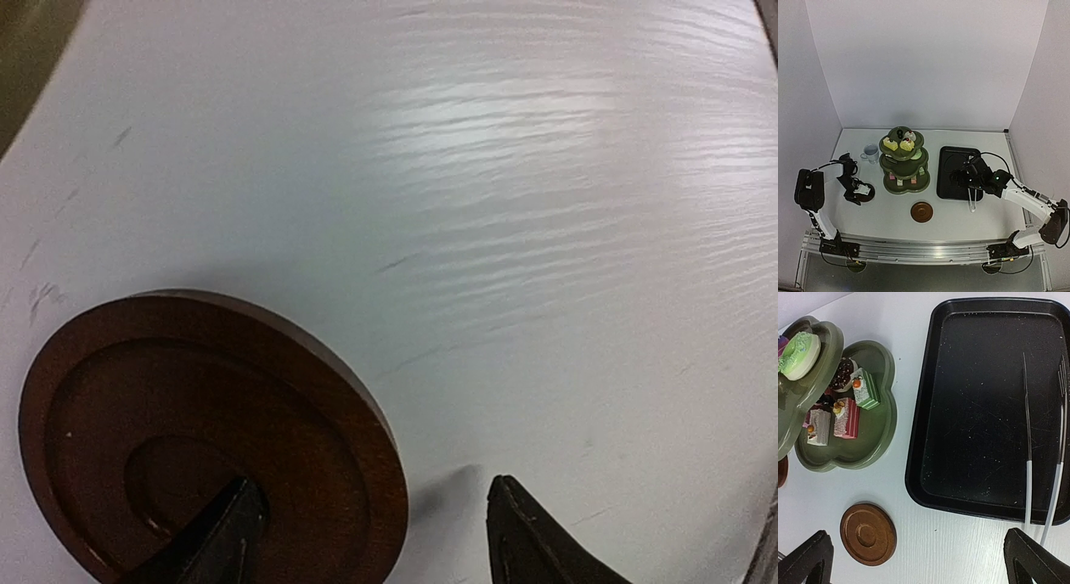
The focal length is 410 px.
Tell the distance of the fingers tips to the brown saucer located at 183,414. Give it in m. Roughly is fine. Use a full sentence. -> From the end effector fingertips to the brown saucer located at 183,414 it is 0.05 metres.
